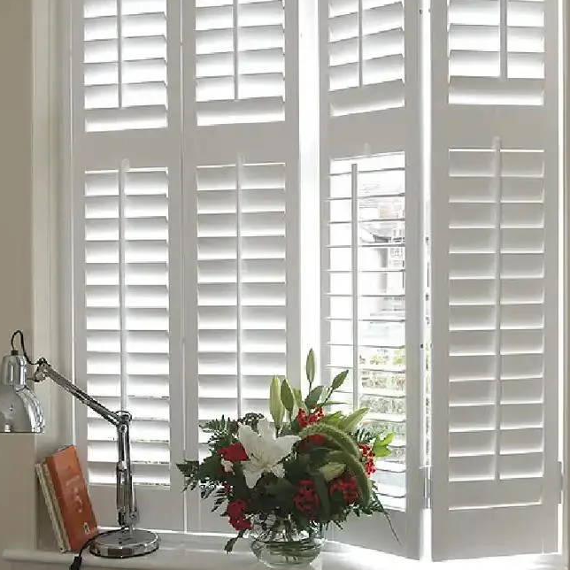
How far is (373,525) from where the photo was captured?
2110mm

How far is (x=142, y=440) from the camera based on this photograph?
7.43ft

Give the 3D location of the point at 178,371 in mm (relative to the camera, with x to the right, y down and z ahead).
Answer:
(-250, 202, 2232)

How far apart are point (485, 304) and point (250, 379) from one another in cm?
56

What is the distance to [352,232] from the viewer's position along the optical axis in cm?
212

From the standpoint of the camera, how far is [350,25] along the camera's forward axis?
6.94ft

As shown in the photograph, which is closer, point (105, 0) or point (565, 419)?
point (565, 419)

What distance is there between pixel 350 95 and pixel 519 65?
0.37m

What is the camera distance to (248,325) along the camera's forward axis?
220 centimetres

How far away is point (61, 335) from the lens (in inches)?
90.3

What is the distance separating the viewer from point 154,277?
2252 mm

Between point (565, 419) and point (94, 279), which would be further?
point (94, 279)

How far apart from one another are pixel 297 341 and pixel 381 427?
0.27 meters

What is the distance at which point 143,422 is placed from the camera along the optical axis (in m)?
2.26

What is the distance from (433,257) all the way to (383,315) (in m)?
0.17

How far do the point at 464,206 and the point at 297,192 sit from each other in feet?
1.25

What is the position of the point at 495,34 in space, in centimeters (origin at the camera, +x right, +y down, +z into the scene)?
(45, -54, 203)

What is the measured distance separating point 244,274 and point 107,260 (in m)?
0.34

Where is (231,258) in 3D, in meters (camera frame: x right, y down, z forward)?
(-0.12, -0.06, 2.21)

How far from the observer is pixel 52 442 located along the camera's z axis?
225 cm
